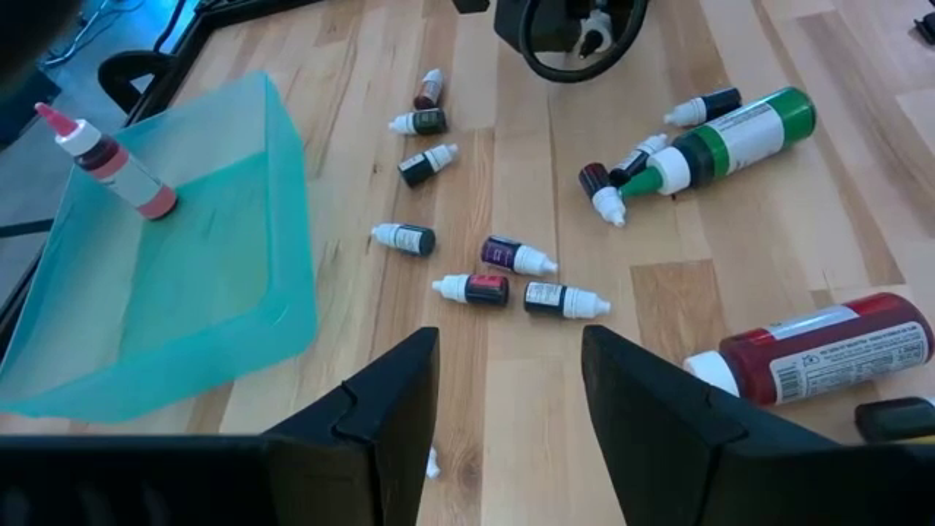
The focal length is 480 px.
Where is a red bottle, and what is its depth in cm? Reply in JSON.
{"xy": [818, 348], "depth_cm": 20.6}
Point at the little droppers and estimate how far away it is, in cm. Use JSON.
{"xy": [510, 256], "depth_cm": 29.5}
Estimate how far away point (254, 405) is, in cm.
30.4
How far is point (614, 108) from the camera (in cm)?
36.3
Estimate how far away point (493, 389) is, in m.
0.269
